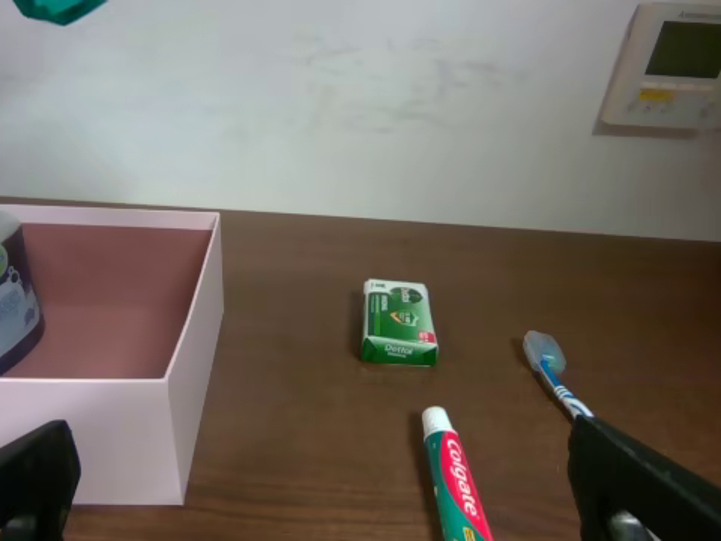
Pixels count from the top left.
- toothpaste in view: yes
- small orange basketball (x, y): not in view
